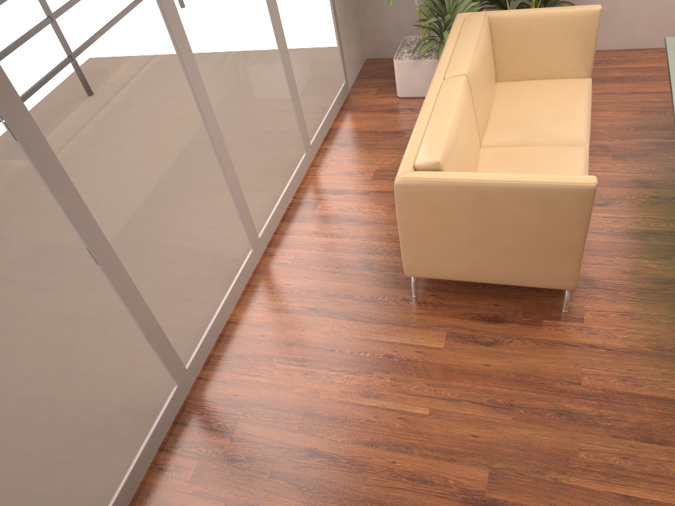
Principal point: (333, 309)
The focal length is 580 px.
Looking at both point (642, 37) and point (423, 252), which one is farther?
point (642, 37)

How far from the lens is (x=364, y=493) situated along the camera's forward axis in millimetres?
2522

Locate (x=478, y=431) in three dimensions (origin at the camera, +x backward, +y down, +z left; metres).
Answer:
(-2.62, 0.55, -0.66)

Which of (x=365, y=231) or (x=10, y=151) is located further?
(x=365, y=231)

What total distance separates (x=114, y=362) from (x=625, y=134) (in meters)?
3.49

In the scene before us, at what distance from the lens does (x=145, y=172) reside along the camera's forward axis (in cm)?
255

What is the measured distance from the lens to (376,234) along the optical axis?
144 inches

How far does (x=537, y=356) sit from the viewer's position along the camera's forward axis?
2.83 meters

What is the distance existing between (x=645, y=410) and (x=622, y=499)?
1.47ft

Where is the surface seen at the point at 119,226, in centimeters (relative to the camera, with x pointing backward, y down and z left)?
(-243, -35, 89)

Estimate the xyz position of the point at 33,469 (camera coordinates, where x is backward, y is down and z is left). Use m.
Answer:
(-2.13, 0.59, 1.10)

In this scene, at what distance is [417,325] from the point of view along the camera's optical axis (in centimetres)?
310

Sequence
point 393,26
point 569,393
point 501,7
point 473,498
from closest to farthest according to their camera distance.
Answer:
1. point 473,498
2. point 569,393
3. point 501,7
4. point 393,26

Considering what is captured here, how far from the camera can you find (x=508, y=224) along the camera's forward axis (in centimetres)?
266

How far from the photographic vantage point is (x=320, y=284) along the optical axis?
344cm

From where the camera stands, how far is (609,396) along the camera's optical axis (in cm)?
262

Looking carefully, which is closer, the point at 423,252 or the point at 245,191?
the point at 423,252

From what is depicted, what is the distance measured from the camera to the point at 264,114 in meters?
3.54

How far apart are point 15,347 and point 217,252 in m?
1.35

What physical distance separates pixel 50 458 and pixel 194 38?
2.00m

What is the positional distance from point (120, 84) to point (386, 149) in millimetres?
2294

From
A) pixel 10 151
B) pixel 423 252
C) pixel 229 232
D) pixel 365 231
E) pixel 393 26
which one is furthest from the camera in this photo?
pixel 393 26

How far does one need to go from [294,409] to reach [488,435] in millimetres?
926
